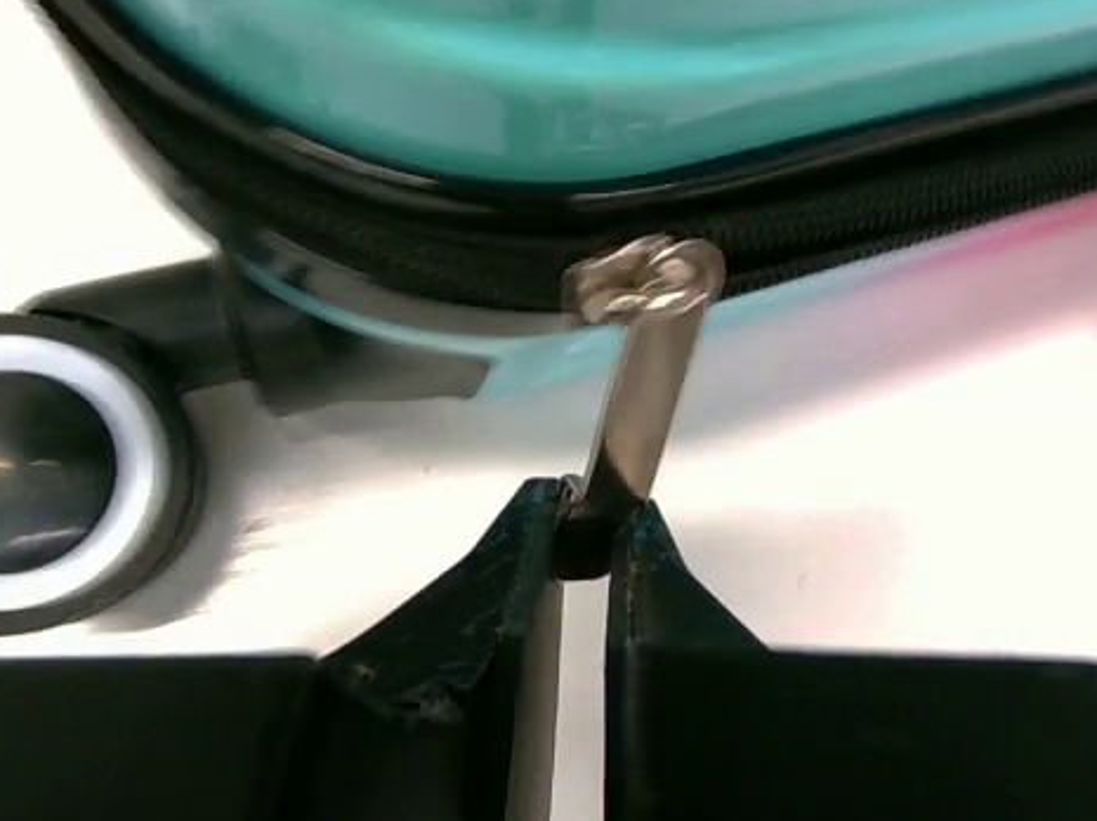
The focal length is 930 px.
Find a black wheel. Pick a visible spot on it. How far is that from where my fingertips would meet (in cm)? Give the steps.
Where the fingertips would meet: pixel (589, 513), depth ≈ 14.9 cm
Black wheel: pixel (38, 482), depth ≈ 16.4 cm
Forward = object depth − fingertip depth = 16.4 − 14.9 = 1.5 cm
Right of the fingertips ≈ -9.9 cm
Down from the fingertips ≈ -0.4 cm
Straight-line distance = √(forward² + right² + down²) = √(1.5² + (-9.9)² + (-0.4)²) = 10.0 cm
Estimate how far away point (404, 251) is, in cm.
10.8
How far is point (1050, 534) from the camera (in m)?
0.269
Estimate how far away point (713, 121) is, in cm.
10.7
